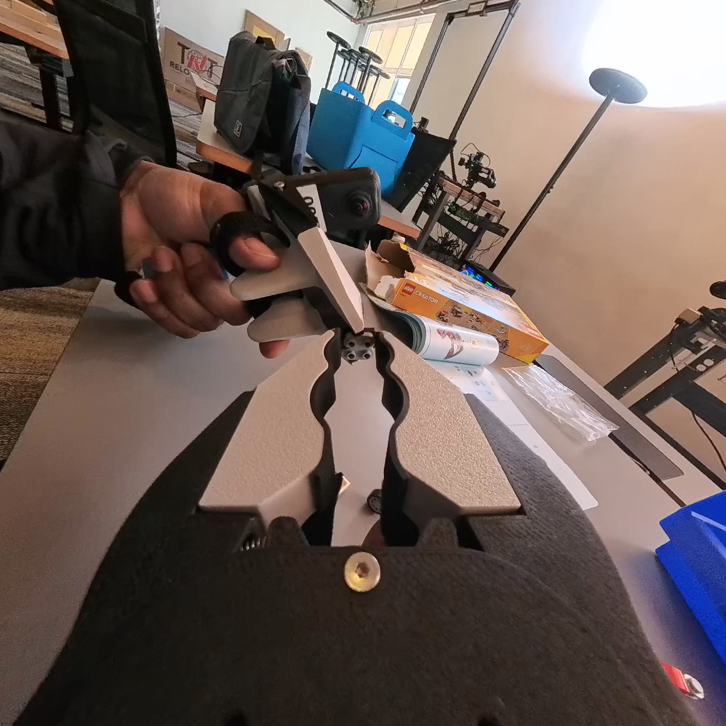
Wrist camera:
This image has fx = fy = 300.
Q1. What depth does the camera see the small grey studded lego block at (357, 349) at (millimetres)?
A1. Approximately 150 millimeters

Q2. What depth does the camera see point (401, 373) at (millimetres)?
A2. Approximately 106 millimeters

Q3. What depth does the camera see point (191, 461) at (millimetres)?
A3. Approximately 73 millimeters

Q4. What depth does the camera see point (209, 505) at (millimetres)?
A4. Approximately 64 millimeters

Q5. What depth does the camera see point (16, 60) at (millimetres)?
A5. Approximately 3402 millimeters

